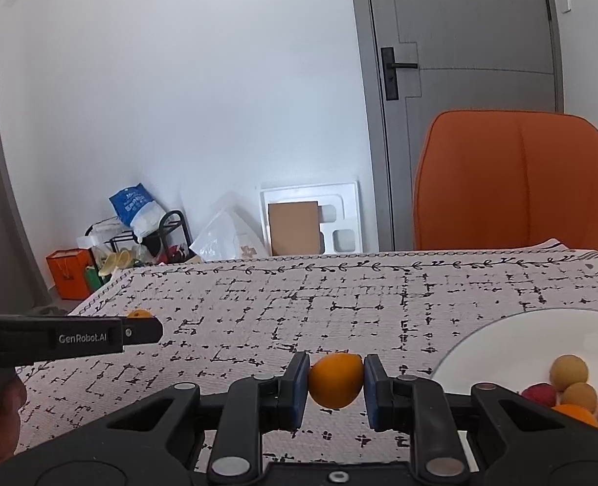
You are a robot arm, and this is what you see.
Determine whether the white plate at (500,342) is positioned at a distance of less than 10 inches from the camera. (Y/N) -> Y
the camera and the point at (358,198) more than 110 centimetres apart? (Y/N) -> Y
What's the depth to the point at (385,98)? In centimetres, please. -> 144.1
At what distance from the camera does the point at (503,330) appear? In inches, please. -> 8.3
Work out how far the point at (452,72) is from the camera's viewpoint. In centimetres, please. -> 131.9
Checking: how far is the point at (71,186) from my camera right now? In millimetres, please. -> 2046
